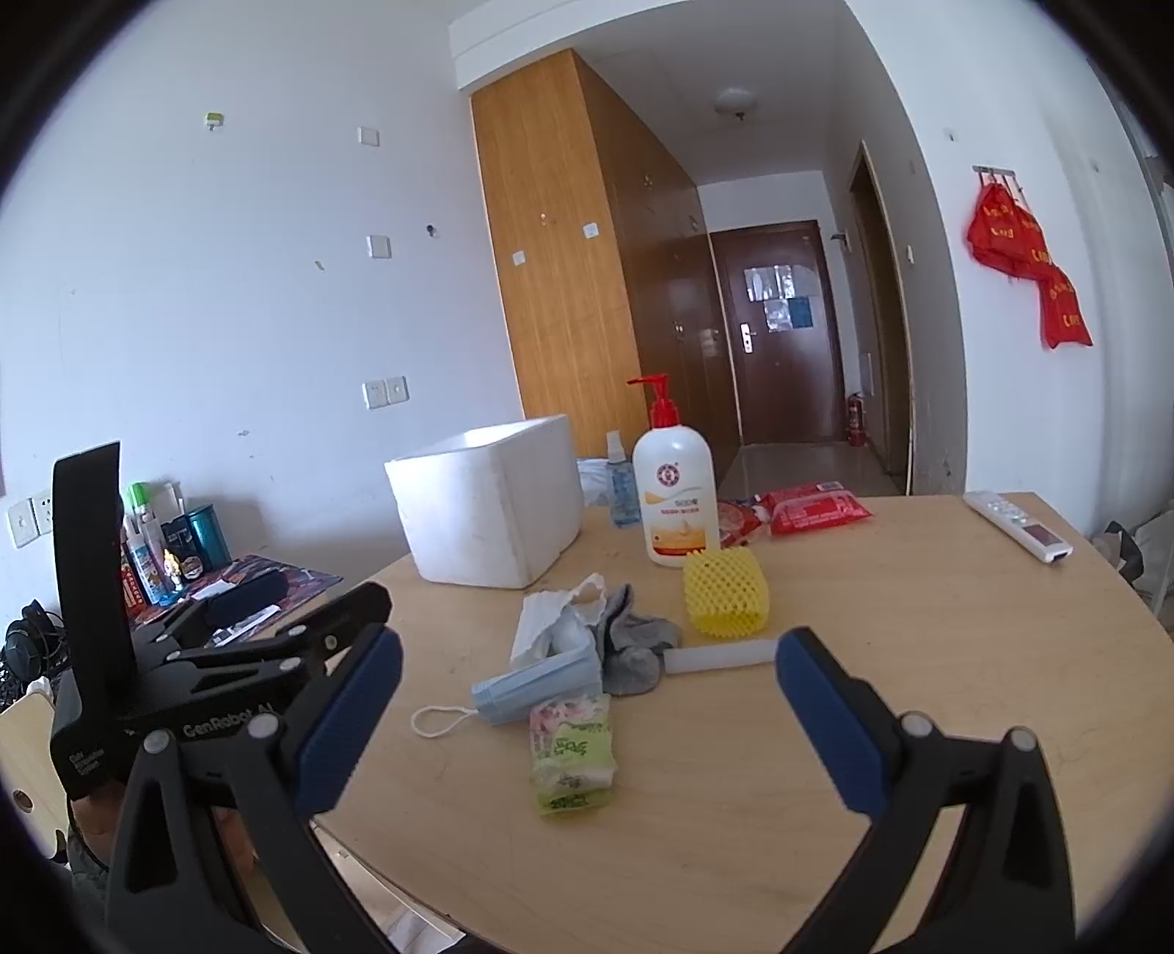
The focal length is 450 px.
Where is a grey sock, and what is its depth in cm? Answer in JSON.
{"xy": [631, 646], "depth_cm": 30.6}
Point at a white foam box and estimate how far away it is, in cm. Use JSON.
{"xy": [488, 511], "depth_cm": 45.9}
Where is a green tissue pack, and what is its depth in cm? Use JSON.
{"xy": [571, 751], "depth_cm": 21.8}
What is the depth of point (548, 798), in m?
0.207
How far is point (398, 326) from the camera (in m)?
1.371
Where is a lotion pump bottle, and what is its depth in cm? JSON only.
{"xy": [673, 500], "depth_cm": 43.9}
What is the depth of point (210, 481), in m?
0.821
